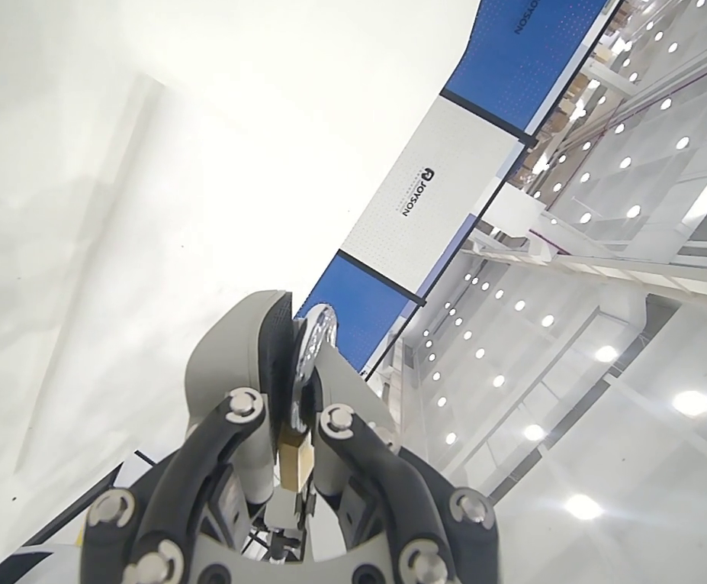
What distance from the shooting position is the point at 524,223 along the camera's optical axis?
1028.0 centimetres

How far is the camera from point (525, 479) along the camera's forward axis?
26.921 feet

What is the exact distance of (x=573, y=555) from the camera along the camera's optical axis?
259.38 inches

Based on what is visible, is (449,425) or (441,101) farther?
(449,425)

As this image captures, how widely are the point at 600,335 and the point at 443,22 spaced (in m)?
10.075

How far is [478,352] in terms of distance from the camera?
11.639m

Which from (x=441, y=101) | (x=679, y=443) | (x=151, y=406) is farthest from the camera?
(x=679, y=443)

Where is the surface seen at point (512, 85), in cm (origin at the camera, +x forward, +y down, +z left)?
(291.6, -149.7, -114.4)

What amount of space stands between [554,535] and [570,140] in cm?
1033.9

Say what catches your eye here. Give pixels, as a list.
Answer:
- lock [296, 461]
- silver shackle [313, 340]

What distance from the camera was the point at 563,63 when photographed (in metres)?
2.849

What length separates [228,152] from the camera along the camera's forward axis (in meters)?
0.170

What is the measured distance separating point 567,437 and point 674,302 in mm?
3426

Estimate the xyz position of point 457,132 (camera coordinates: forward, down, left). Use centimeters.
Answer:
(301.9, -120.9, -78.0)

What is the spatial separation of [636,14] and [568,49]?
34.131 feet

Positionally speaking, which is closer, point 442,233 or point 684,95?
point 442,233

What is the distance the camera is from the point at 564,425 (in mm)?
8375

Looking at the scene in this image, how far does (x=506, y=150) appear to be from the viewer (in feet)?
9.806
